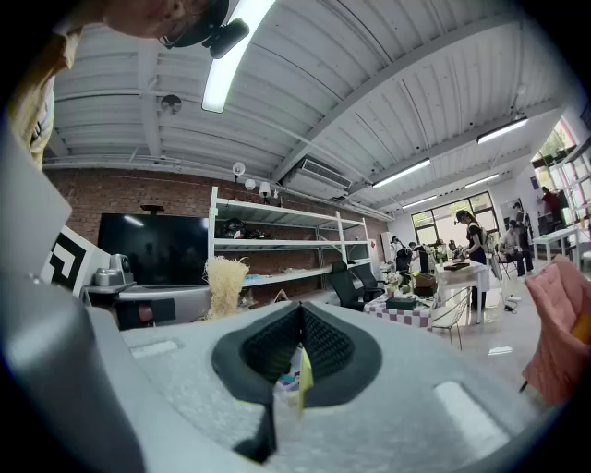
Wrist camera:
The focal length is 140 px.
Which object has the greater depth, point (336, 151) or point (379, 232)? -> point (379, 232)
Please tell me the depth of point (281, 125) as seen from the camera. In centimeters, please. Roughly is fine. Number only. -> 163
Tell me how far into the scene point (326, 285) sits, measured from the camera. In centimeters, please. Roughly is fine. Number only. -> 273
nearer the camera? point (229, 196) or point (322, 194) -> point (229, 196)
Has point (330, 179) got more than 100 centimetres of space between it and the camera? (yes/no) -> yes
